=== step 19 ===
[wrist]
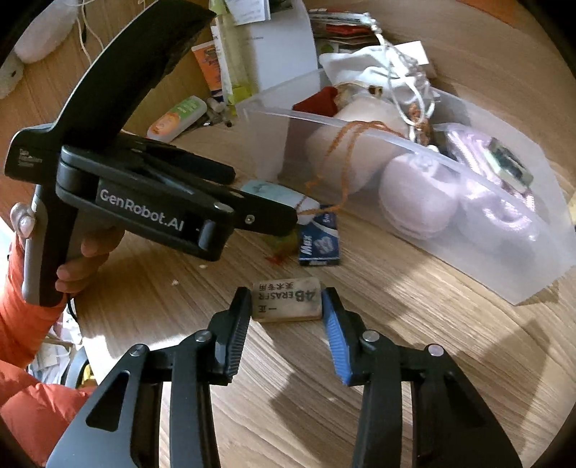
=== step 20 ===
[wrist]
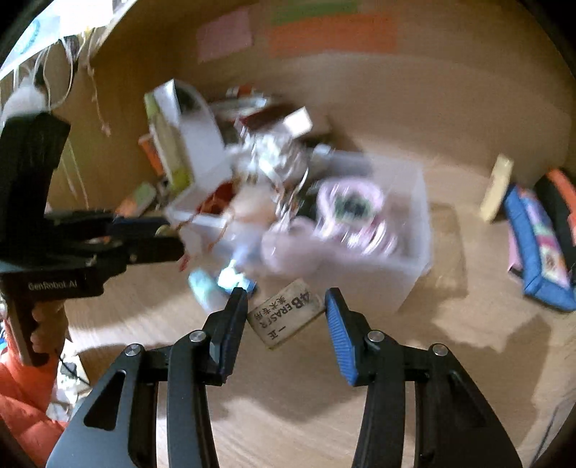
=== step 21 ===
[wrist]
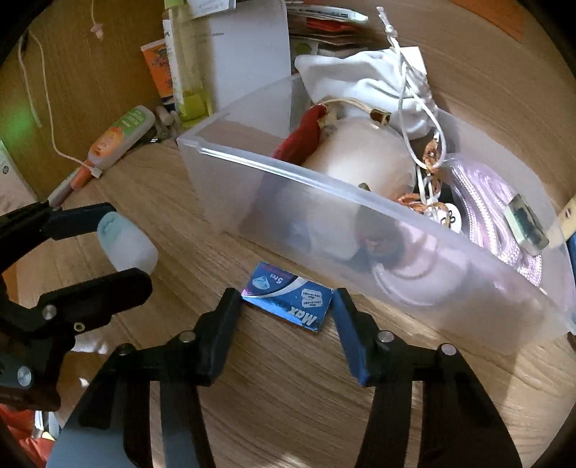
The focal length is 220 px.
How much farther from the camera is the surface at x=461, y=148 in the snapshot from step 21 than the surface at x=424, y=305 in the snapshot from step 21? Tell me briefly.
About 1.7 in.
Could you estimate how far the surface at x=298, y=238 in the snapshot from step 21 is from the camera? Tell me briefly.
4.3 in.
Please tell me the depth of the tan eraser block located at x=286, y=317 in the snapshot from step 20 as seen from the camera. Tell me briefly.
Maybe 4.5 in.
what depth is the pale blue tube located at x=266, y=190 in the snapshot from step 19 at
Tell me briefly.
6.6 in or so.
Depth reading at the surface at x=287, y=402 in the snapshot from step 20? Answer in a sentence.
The surface at x=287, y=402 in the snapshot from step 20 sits about 5.4 in away.
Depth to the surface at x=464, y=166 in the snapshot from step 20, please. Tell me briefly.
Estimated at 9.5 in.
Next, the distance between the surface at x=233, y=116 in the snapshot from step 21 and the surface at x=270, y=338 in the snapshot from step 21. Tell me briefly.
About 4.8 in apart.
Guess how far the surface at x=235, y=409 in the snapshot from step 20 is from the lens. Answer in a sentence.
I'd estimate 5.3 in.
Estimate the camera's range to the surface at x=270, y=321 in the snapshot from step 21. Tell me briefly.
4.6 in from the camera.
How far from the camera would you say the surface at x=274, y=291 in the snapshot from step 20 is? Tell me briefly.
8.5 in.
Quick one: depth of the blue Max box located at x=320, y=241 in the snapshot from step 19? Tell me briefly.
Roughly 5.6 in.
